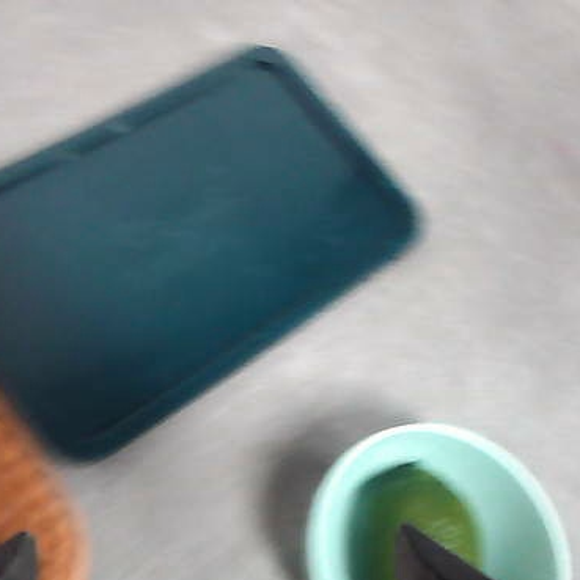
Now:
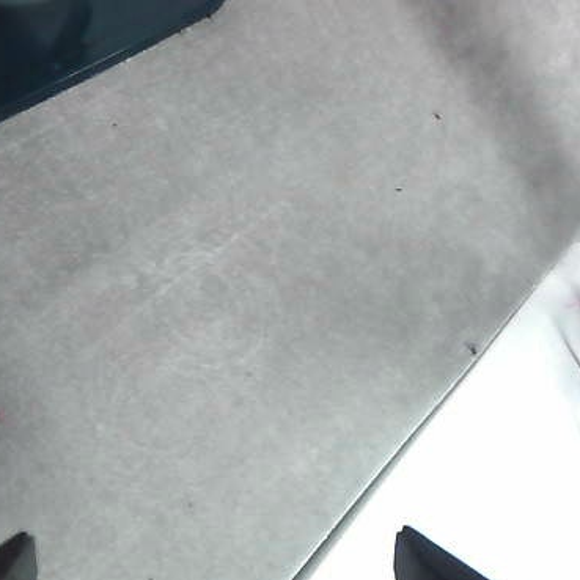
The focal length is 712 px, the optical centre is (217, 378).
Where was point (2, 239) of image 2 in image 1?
[205, 504]
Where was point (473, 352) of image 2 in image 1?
out of view
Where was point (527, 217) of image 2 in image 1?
out of view
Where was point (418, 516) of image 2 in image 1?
out of view
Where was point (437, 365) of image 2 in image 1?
out of view
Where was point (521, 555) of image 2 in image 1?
out of view
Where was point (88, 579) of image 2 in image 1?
out of view
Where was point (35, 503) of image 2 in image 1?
out of view
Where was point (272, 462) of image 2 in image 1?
out of view
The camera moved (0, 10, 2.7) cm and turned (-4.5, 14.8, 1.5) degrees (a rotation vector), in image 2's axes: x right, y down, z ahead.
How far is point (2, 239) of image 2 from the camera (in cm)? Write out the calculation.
Match in image 1: (205, 504)
Lens distortion: small
Corrected for the turn = (205, 504) rotated by (4.5, -14.8, -1.5) degrees = (20, 453)
Disparity in y = 453 - 239 = 214 px
Pixels from centre = 453 - 378 = 75 px
Depth = (focal length · move down - pixels from centre · move ahead) / disparity = (712 · 10 - 75 · 2.7) / 214 = (7120 - 202.5) / 214 = 6917.5 / 214 = 32.3 cm
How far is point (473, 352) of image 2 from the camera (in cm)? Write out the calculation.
Match in image 1: out of view, so can't triangulate
Depth by eye ≈ 43.3 cm
